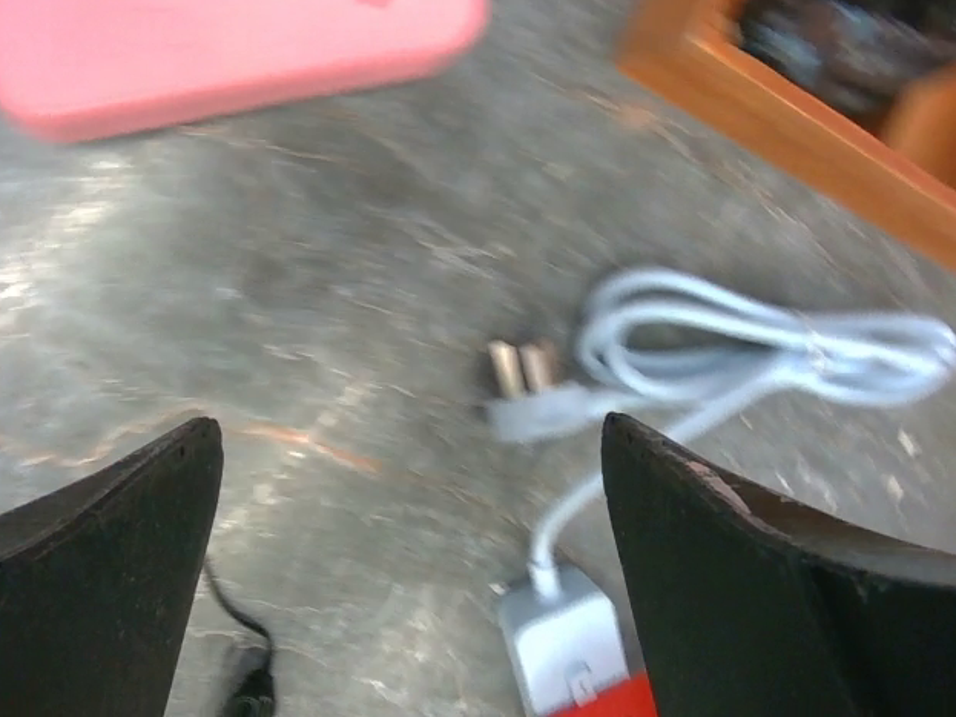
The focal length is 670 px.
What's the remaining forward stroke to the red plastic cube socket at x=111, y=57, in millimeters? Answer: 77 mm.
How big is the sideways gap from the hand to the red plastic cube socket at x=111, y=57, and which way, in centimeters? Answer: Left: 7.2 cm.
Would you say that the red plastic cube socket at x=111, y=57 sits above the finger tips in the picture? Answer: Yes.
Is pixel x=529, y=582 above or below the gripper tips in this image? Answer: Below.
